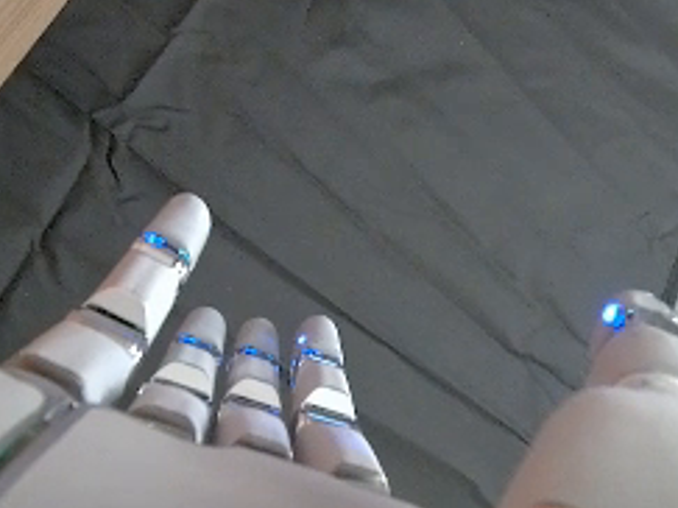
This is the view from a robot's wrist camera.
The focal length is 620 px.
Q1. Would the surface at (643, 124) be farther from the viewpoint than the surface at (414, 386)? Write 1 for yes and 0 for no.
A1. 1

Q2. Camera distance of the surface at (520, 445)? Use a full sentence.
A2. The distance from the camera to the surface at (520, 445) is 31.2 in.

Q3. For this image, determine the depth of the surface at (431, 154). Use a full sentence.
A3. The distance from the camera to the surface at (431, 154) comes out to 31.2 in.

Q4. What is the depth value of the surface at (651, 174)? Use a full sentence.
A4. The surface at (651, 174) is at a depth of 36.1 in.

Q5. Give me the range from the camera to the surface at (132, 230). Use a full sentence.
A5. The camera sees the surface at (132, 230) at a depth of 24.3 in.

